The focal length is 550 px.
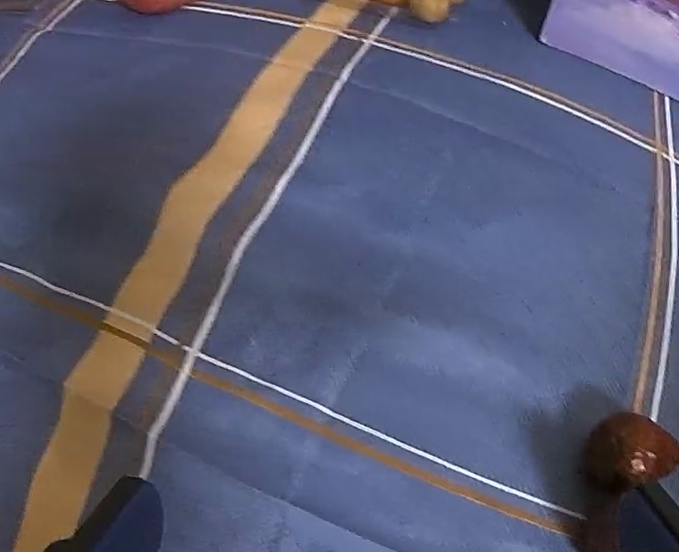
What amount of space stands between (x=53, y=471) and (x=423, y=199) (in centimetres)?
20.9

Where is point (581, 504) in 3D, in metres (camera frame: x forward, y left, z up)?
(0.196, -0.099, -0.093)

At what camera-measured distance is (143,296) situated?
23.3cm

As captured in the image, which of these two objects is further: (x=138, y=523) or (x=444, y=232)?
(x=444, y=232)

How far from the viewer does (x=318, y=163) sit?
0.27 metres

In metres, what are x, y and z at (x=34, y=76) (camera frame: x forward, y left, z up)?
(0.310, 0.205, 0.136)

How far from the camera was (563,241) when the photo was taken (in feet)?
0.84

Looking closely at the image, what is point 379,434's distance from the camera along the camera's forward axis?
0.21 m

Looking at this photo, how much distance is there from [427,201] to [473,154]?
0.04 meters

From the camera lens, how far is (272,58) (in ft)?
1.02

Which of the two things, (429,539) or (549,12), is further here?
(549,12)

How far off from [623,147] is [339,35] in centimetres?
18.8

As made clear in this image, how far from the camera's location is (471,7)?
0.35 metres

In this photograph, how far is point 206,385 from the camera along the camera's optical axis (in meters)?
0.22

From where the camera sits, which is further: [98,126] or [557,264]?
[98,126]

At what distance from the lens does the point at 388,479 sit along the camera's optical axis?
0.20m

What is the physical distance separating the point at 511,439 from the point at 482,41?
0.842 feet

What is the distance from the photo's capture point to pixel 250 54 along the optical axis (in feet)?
1.03

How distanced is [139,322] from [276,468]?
87mm

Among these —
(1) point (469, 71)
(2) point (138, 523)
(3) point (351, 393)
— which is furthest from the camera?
(1) point (469, 71)

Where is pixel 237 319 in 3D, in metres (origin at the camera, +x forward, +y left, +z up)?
(0.230, 0.044, -0.018)

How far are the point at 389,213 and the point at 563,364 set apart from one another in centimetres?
10.6

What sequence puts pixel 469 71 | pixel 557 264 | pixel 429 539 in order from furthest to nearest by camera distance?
1. pixel 469 71
2. pixel 557 264
3. pixel 429 539
